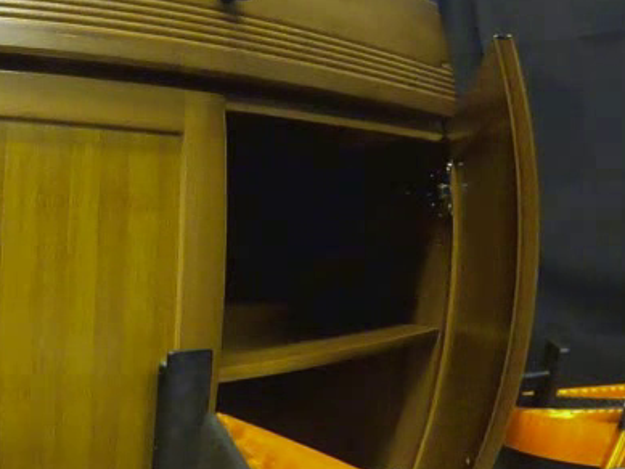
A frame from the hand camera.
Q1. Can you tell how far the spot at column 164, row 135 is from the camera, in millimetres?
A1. Approximately 305 millimetres.

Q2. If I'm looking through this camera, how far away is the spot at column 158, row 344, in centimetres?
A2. Depth: 30.5 centimetres.

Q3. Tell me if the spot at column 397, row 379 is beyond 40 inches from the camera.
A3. no

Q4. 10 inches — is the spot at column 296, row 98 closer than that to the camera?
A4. no

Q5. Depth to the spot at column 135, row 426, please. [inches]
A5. Depth: 11.7 inches.

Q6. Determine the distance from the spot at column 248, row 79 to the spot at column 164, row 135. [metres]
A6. Close to 0.079 metres.

